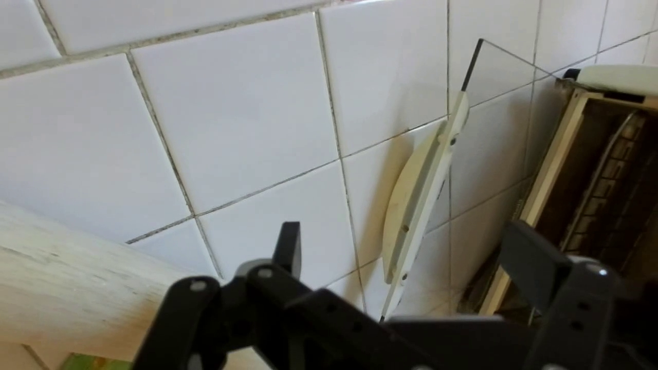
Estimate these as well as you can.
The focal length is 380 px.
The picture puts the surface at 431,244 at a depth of 38 cm.
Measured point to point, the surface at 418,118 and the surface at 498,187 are 15 cm apart.
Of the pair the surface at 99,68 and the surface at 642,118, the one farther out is the surface at 642,118.
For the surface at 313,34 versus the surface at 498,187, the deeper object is the surface at 498,187.
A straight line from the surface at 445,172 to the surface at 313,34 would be 14 cm long.
